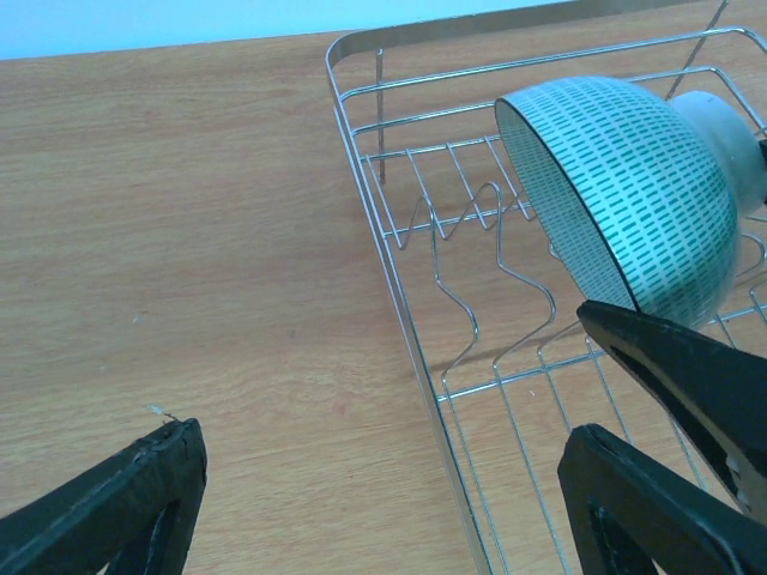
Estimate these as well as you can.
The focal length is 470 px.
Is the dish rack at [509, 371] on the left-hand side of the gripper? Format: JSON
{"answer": false}
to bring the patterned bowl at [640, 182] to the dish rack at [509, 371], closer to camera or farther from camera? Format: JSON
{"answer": "farther"}
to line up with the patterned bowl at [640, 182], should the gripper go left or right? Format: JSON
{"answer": "right"}
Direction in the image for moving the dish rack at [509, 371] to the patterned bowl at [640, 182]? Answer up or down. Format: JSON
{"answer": "up"}
